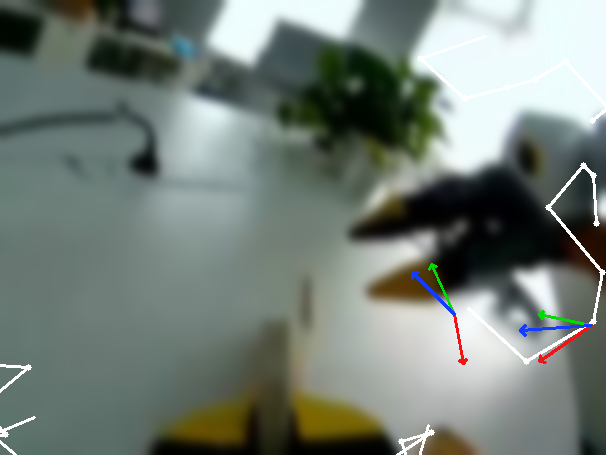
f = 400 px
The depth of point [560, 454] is 29.3 centimetres.
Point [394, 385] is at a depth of 29.8 centimetres.
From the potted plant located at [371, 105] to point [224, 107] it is 49.4 centimetres.
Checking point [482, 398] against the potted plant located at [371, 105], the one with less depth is point [482, 398].
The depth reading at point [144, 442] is 15.4 centimetres.
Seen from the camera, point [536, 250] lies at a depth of 23.2 centimetres.
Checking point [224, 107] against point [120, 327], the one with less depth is point [120, 327].
